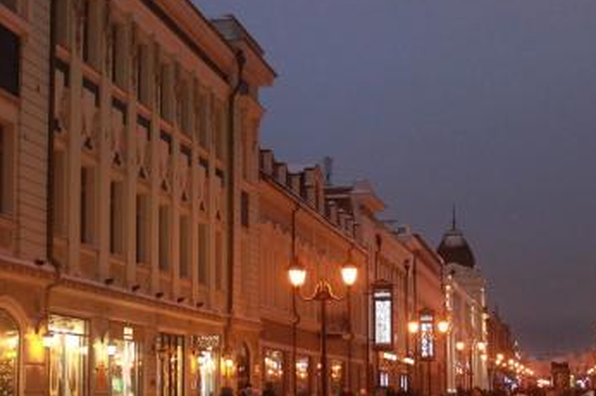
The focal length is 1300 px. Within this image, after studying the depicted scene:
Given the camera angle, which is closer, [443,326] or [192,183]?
[192,183]

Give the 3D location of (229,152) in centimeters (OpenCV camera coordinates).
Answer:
(-231, -155, 4438)

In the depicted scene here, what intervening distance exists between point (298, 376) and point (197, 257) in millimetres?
16676

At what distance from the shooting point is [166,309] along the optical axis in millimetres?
36246

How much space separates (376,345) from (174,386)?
36.5 metres

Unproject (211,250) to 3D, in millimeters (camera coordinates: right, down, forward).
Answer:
(-2799, 1698, 42030)

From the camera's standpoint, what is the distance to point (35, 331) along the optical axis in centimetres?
2720

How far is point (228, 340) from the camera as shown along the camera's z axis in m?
43.3

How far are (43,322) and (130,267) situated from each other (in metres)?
6.86

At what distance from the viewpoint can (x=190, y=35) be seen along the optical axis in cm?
4041

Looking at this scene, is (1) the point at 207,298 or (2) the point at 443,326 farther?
(2) the point at 443,326

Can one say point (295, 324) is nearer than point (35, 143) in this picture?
No

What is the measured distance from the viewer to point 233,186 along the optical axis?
146 feet

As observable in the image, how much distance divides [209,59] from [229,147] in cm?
334

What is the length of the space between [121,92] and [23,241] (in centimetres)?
792

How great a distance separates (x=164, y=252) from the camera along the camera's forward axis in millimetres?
37996

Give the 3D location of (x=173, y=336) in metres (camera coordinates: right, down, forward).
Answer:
(-3.62, 4.03, 37.81)

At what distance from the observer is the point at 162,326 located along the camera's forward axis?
3646 cm

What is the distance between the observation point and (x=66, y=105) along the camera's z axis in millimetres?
29873

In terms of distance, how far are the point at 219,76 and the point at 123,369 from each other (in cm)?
1327

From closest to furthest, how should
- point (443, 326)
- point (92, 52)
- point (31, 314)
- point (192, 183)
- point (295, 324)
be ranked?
point (31, 314)
point (92, 52)
point (192, 183)
point (295, 324)
point (443, 326)

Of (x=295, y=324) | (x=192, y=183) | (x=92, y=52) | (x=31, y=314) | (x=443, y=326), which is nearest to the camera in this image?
(x=31, y=314)

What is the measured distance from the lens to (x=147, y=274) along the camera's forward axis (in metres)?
35.9
